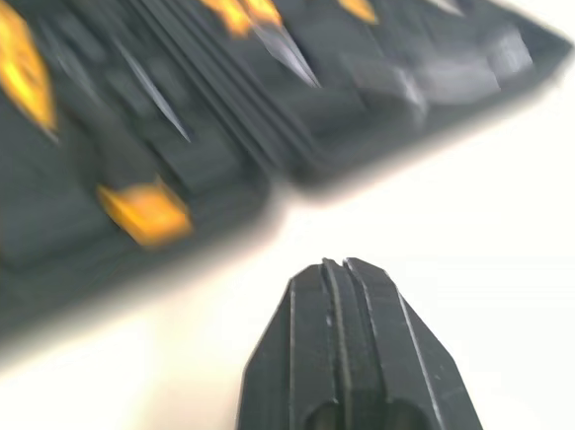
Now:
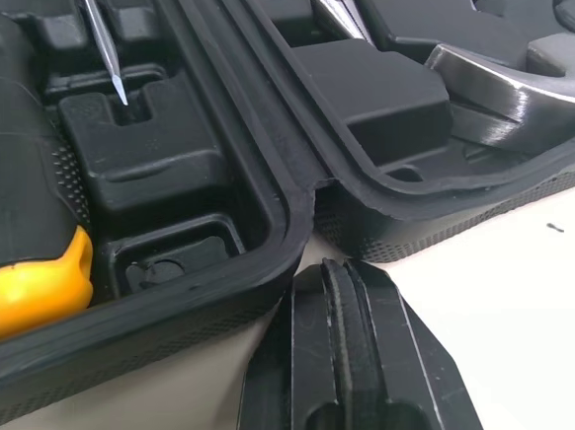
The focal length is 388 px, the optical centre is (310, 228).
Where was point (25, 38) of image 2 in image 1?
[129, 115]
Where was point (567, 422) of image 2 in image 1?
[447, 282]
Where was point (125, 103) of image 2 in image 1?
[188, 142]
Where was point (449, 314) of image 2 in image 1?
[378, 234]
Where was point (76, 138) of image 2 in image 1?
[169, 162]
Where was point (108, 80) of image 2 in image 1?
[173, 131]
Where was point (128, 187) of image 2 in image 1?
[198, 183]
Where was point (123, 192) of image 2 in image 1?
[196, 185]
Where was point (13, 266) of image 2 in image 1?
[160, 214]
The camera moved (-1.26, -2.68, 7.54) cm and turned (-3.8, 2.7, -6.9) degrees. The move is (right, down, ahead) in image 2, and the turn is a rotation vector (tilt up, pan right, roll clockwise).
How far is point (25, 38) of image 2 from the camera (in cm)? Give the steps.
Same point in image 1: (129, 115)
Lens distortion: small
With the camera's turn undone = (129, 115) rotated by (3.8, -2.7, 6.9) degrees = (119, 60)
Disparity in x = 119 − 25 = 94 px
Pixels from centre = 119 − 310 = -191 px
Depth = (focal length × move right − pixels from centre × move ahead) / disparity = (388 × (-1.26) − (-191) × 7.54) / 94 = (-488.88 − (-1440.14)) / 94 = 951.26 / 94 = 10.1 cm
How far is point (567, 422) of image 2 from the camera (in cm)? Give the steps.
Same point in image 1: (447, 282)
Lens distortion: too large to triangulate
Estimated depth ≈ 8.7 cm
